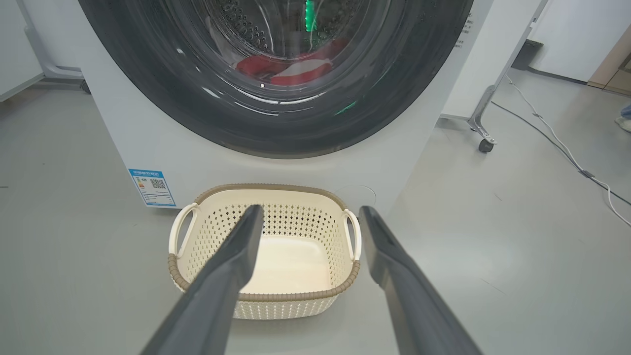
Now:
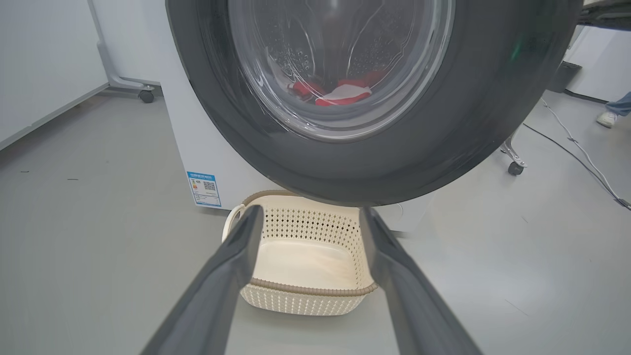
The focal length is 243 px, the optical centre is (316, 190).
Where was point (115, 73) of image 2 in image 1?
[50, 62]
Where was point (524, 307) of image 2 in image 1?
[501, 285]
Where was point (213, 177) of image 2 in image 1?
[160, 174]
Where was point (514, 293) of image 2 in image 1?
[490, 272]
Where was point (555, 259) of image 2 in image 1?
[528, 233]
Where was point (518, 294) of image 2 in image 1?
[495, 272]
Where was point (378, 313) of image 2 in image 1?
[356, 307]
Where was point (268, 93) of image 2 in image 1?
[215, 71]
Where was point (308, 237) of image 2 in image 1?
[276, 232]
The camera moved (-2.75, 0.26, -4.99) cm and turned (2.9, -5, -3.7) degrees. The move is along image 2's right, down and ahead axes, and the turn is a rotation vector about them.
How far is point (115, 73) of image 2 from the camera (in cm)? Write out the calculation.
Match in image 1: (50, 62)
Lens distortion: too large to triangulate
Depth ≈ 102.4 cm
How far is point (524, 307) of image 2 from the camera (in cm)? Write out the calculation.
Match in image 1: (501, 285)
Lens distortion: too large to triangulate
Depth ≈ 56.0 cm
